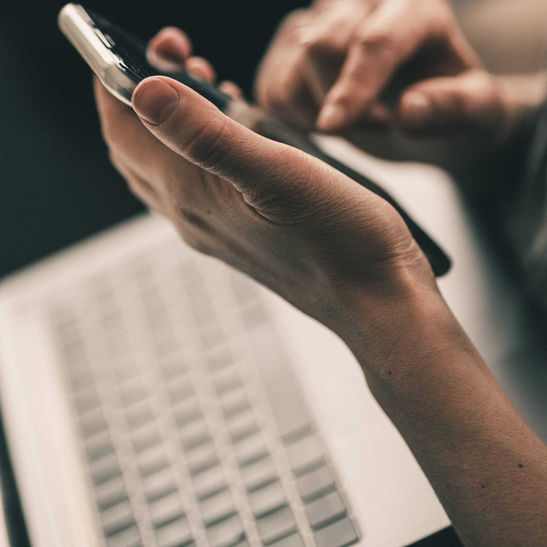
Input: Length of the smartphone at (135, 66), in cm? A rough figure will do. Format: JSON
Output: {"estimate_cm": 14}
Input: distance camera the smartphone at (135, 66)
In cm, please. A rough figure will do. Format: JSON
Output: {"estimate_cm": 21}
